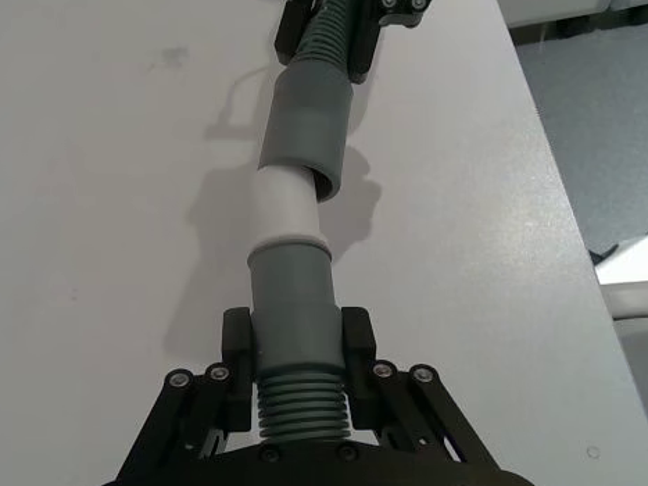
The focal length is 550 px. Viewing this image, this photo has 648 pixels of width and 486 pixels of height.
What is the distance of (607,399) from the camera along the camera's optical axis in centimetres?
24.7

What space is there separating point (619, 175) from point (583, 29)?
0.516 metres

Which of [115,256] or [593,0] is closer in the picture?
[115,256]

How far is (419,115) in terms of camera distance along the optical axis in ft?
1.141

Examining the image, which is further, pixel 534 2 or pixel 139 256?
pixel 534 2

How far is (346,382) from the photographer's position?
16.0cm

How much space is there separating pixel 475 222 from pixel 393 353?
90 mm

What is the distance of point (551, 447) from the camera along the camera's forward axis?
9.18 inches

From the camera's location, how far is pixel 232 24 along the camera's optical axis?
408 mm

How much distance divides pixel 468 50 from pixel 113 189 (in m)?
0.256

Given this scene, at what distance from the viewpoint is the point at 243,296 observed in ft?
0.891

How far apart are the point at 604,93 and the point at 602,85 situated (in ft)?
0.098

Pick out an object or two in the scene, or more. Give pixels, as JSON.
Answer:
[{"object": "grey cuff", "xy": [311, 129]}]

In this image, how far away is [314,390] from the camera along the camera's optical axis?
0.514 ft

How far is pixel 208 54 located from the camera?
1.266 ft

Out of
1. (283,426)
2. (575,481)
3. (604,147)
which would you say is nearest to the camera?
(283,426)

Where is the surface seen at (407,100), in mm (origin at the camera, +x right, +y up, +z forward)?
(52, 91, 356)

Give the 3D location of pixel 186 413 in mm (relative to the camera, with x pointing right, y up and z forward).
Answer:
(-38, -46, 146)
